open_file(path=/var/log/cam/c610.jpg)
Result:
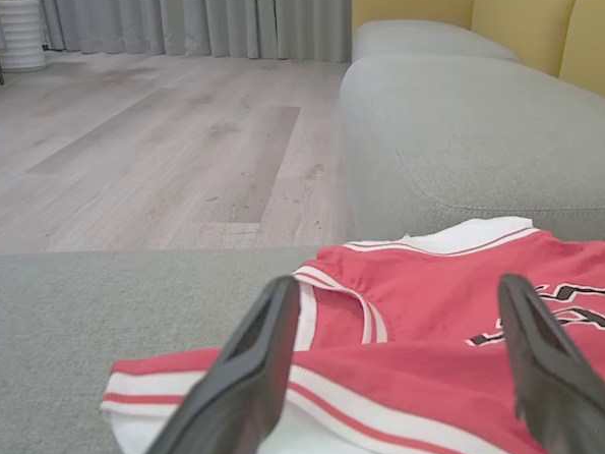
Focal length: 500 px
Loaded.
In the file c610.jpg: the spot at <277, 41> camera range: 3.4 m
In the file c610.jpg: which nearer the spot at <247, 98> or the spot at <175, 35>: the spot at <247, 98>
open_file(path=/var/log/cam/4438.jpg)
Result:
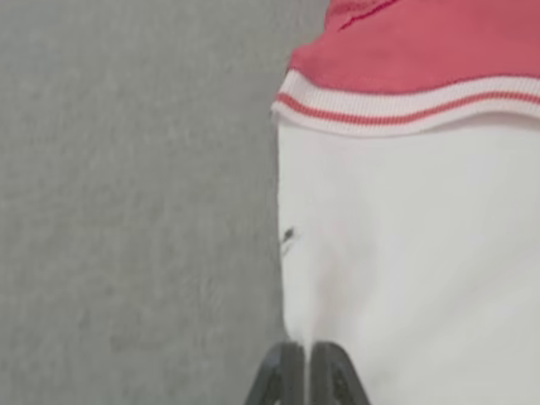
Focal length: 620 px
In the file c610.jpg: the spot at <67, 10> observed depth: 3.5 m
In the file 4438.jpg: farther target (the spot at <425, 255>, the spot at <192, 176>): the spot at <192, 176>
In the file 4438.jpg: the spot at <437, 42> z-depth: 0.2 m
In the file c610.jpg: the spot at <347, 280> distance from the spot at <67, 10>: 3.7 m
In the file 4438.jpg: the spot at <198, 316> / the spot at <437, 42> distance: 0.1 m
